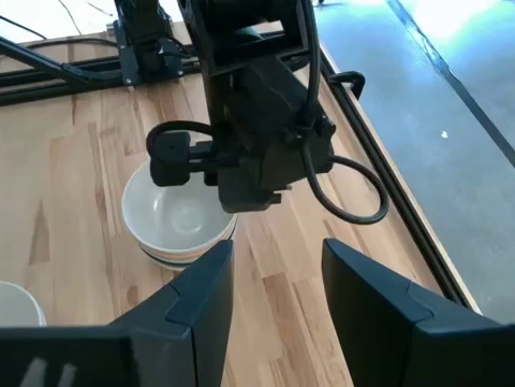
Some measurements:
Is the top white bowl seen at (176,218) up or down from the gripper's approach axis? Down.
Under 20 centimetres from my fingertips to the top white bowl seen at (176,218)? Nope.
